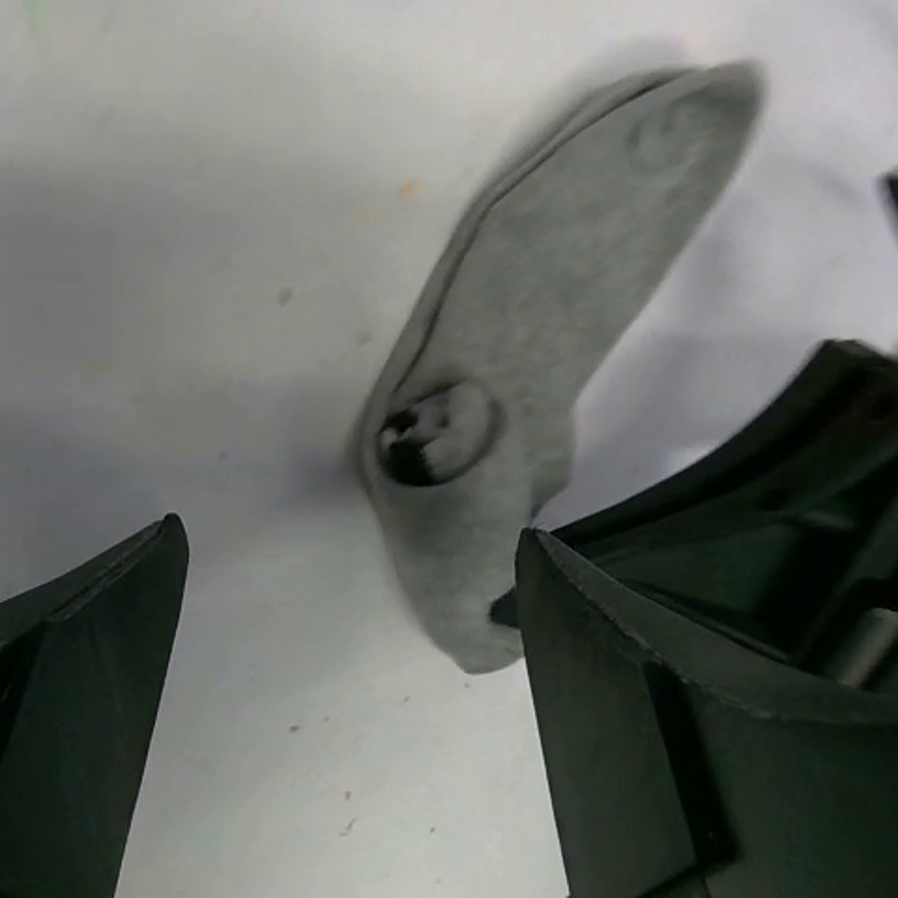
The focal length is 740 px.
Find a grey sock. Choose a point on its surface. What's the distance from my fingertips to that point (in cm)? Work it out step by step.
Where the fingertips would meet: at (349, 541), depth ~ 14.9 cm
Grey sock: at (562, 251), depth ~ 21.6 cm
Ahead = object depth - fingertip depth = 21.6 - 14.9 = 6.7 cm
Right of the fingertips ~ 6.0 cm
Down from the fingertips ~ -7.7 cm
Total distance = sqrt(ahead**2 + right**2 + down**2) = sqrt(6.7**2 + 6.0**2 + (-7.7)**2) = 11.8 cm
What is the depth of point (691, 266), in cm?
27.3
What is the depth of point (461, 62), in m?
0.18
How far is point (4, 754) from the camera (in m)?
0.08
